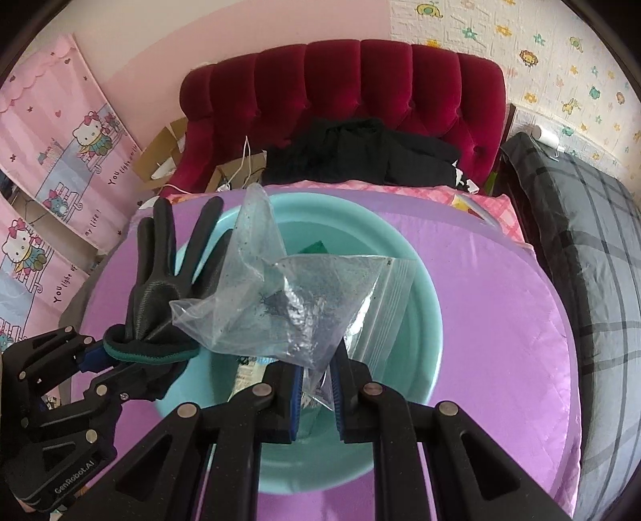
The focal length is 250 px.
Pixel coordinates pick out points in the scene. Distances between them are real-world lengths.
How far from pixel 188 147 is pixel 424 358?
105.4 cm

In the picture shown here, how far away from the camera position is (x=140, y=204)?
44.83 inches

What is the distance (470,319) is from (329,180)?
51.9cm

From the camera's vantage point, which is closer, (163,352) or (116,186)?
(163,352)

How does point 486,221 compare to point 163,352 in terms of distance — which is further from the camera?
point 486,221

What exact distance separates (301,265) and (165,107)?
1360mm

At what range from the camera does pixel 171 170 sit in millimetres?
861

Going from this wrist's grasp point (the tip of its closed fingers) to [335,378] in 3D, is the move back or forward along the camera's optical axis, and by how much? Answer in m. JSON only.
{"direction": "back", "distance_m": 0.039}

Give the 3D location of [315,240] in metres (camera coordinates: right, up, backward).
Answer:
(-0.001, 0.040, -0.260)

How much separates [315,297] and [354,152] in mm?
617

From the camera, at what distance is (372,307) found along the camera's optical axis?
148 mm

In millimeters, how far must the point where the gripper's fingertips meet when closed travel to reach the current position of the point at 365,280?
43

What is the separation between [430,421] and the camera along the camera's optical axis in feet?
0.218

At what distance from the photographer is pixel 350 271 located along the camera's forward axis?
128mm

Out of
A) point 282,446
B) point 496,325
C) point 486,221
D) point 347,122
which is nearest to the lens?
point 282,446

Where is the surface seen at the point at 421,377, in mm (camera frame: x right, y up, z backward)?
(75, -71, -153)

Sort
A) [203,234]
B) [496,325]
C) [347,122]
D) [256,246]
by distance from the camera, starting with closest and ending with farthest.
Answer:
[256,246] < [203,234] < [496,325] < [347,122]

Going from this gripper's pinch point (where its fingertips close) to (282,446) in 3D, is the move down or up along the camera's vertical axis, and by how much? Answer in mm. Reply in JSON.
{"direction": "down", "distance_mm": 122}

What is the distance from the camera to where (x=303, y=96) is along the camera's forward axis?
676 mm

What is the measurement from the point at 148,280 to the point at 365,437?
13.4cm

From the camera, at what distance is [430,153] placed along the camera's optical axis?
66.7 cm

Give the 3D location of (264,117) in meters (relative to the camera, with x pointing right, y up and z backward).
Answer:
(-0.188, 0.585, -0.748)

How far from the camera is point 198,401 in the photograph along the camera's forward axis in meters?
0.204

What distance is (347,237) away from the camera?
0.238 meters

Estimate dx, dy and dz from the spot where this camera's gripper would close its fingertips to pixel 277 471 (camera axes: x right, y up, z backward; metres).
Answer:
(-0.031, -0.111, -0.015)

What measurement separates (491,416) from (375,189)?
0.360 m

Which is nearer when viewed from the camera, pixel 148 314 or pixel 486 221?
pixel 148 314
